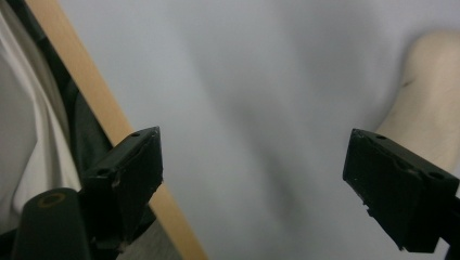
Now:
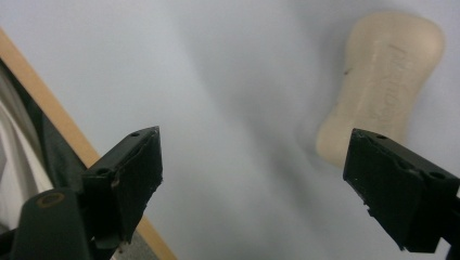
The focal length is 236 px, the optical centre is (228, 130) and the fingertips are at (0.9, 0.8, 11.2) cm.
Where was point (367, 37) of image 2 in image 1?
[432, 52]
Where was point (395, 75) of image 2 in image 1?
[457, 89]
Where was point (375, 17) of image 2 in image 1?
[439, 35]
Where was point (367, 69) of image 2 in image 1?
[431, 82]
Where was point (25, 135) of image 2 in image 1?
[58, 121]
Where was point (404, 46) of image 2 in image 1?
out of view
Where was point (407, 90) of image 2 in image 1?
out of view
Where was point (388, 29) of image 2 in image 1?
[453, 47]
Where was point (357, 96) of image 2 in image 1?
[418, 106]
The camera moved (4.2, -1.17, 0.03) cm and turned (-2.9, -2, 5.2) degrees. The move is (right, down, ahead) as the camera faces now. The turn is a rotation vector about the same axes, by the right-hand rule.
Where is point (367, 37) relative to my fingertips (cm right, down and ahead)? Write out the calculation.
In image 1: (432, 52)
Lens distortion: small
With the camera's turn undone = (432, 52) rotated by (2.9, 2, -5.2) degrees = (442, 16)
Shift in x = 442 - 367 = 75 px
Pixels from centre = 442 - 228 = 214 px
Depth = (focal length × move right - pixels from centre × move ahead) / shift = (236 × 4.2 - 214 × 0.03) / 75 = (991.2 - 6.42) / 75 = 984.78 / 75 = 13.1 cm
Right of the camera = (x - centre x) × depth / focal length = (367 - 228) × 13.1 / 236 = 7.7 cm
Down from the camera = (y - centre y) × depth / focal length = (37 - 130) × 13.1 / 236 = -5.2 cm
Offset = (right, down, depth) - fingertips = (7.7, -5.2, 13.1) - (0.9, 0.8, 11.2) = (6.8, -6.0, 1.9) cm
Between the fingers? no
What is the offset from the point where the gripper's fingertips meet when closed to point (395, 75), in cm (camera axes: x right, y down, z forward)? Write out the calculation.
In image 1: (457, 89)
Lens distortion: small
With the camera's turn undone = (457, 89) rotated by (2.9, 2, -5.2) degrees = (471, 53)
Shift in x = 471 - 395 = 76 px
Pixels from centre = 471 - 228 = 243 px
Depth = (focal length × move right - pixels from centre × move ahead) / shift = (236 × 4.2 - 243 × 0.03) / 76 = (991.2 - 7.29) / 76 = 983.91 / 76 = 12.9 cm
Right of the camera = (x - centre x) × depth / focal length = (395 - 228) × 12.9 / 236 = 9.1 cm
Down from the camera = (y - centre y) × depth / focal length = (75 - 130) × 12.9 / 236 = -3.0 cm
Offset = (right, down, depth) - fingertips = (9.1, -3.0, 12.9) - (0.9, 0.8, 11.2) = (8.2, -3.8, 1.7) cm
Between the fingers? no
